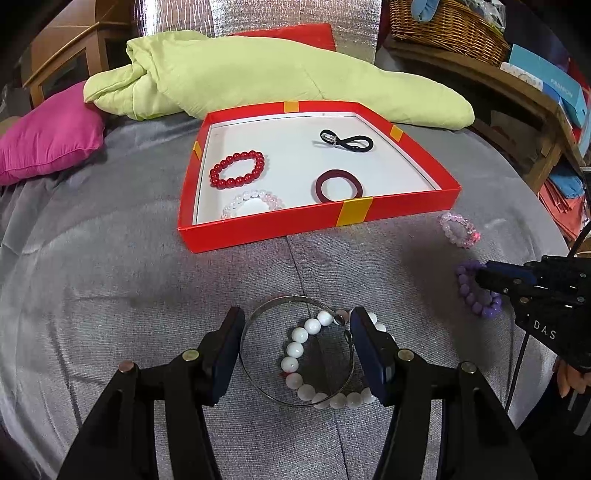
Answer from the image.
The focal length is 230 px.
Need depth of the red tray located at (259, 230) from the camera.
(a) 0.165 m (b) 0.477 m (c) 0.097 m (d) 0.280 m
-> a
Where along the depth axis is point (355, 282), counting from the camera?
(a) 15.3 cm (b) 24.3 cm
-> a
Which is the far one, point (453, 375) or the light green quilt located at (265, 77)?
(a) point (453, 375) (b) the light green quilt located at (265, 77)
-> b
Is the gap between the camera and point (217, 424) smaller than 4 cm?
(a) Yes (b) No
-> b
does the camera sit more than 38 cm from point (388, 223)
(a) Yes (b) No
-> b
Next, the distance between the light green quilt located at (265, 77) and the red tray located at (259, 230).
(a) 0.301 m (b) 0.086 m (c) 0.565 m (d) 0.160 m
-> a
